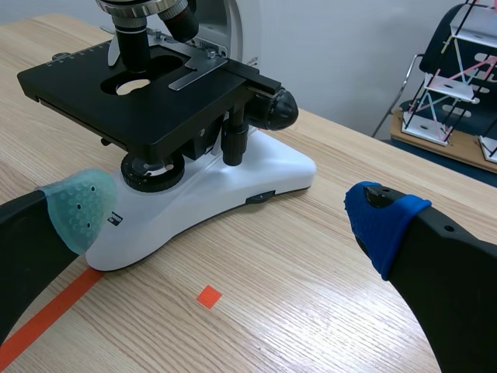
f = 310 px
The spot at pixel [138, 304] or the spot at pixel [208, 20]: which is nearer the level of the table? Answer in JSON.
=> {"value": "spot at pixel [138, 304]"}
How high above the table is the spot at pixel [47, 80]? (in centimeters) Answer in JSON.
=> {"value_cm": 18.7}
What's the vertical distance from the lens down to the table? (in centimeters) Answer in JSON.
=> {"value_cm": 31.6}
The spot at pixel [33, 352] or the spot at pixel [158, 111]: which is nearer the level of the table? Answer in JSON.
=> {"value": "spot at pixel [33, 352]"}
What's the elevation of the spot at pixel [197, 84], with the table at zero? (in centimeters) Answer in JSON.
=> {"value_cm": 19.0}
